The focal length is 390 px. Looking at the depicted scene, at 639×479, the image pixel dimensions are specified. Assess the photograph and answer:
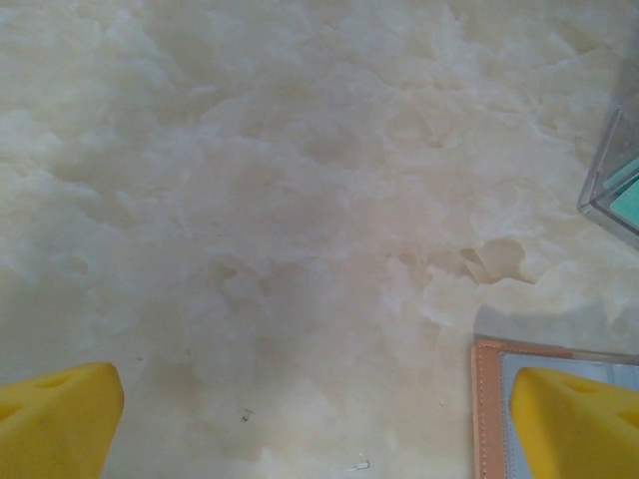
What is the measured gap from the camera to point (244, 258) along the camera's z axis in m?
0.197

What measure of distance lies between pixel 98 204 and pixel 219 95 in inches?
3.51

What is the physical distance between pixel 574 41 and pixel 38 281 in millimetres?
375

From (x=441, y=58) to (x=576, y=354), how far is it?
0.650ft

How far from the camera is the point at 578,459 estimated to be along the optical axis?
0.235ft

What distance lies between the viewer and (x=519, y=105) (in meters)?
0.258

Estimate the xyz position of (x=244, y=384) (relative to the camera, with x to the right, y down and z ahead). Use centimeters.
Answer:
(-3.1, 6.5, 17.9)

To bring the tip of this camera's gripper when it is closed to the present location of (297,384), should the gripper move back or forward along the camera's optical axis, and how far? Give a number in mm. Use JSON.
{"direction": "forward", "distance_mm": 89}

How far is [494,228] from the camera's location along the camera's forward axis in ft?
0.740

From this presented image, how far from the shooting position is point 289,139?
0.222 meters

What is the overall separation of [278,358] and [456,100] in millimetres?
193

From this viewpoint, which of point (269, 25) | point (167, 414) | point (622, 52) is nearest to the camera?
point (167, 414)

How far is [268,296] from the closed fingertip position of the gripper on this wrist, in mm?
102

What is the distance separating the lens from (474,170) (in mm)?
236

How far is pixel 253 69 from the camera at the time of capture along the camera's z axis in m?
0.233

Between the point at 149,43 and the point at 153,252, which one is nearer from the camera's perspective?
the point at 153,252

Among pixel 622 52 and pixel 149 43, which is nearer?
pixel 149 43

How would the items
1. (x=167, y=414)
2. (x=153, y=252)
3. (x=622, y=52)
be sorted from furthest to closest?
(x=622, y=52) > (x=153, y=252) > (x=167, y=414)

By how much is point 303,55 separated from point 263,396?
19.7 cm

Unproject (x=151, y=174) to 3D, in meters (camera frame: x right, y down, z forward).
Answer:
(-0.084, -0.036, 0.203)

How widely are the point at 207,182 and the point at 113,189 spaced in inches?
1.82

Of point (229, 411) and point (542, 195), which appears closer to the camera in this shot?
point (229, 411)

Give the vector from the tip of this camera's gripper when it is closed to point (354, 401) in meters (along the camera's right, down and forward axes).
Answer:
(0.019, 0.040, 0.090)

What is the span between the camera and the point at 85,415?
0.265 feet

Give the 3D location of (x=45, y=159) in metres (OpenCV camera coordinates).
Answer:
(-0.135, -0.042, 0.196)

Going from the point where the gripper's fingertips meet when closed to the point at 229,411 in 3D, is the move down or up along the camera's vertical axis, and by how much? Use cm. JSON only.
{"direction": "down", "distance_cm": 4.1}

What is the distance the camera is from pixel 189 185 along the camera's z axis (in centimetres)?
20.4
